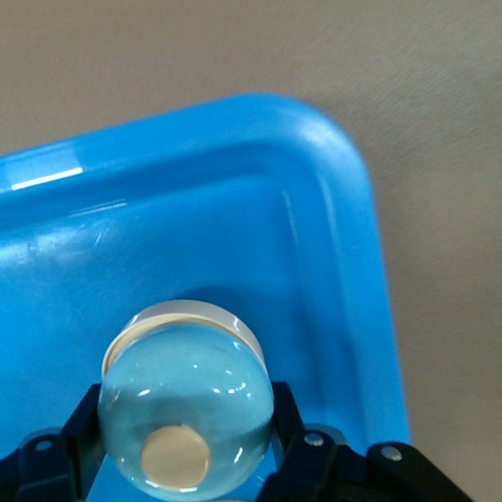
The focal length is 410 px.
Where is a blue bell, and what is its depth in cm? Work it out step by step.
Position in the image: (184, 411)
Endpoints: (98, 401), (273, 401)
Size in pixels = 273 − 98 = 175 px
Real size ≈ 5.6 cm
Depth = focal length × real size / size in pixels = 410 × 5.6 / 175 = 13.1 cm
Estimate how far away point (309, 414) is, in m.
0.17
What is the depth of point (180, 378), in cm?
12.3
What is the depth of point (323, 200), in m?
0.12
